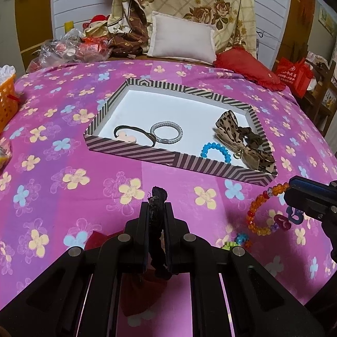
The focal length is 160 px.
(1) Quick one: pixel (227, 264) nearer the lens than the pink flowered bedspread at (58, 165)? True or false?
Solution: true
(2) Quick one: the striped shallow cardboard tray at (130, 152) nearer the lens than pixel (153, 135)? True or false?
Solution: true
(3) Quick one: pixel (91, 207) nearer the lens than pixel (181, 292)? True or false?
Solution: false
(4) Quick one: pixel (149, 89) nearer the lens than pixel (110, 235)? True or false?
Solution: false
